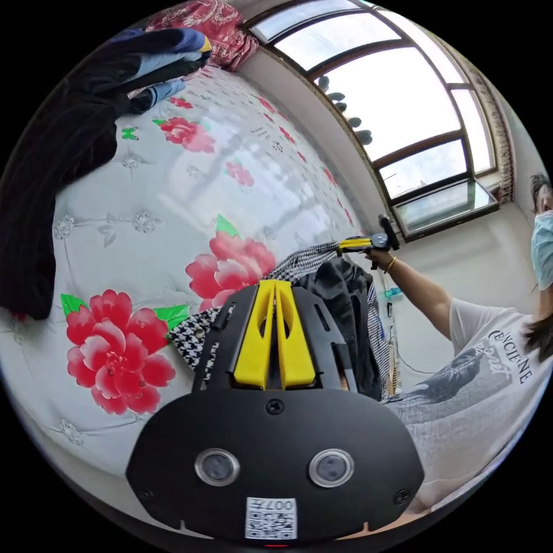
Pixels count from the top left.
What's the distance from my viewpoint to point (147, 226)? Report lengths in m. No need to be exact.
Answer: 0.15 m
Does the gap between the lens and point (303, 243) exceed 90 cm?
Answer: no
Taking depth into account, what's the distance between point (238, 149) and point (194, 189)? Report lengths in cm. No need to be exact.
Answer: 24 cm
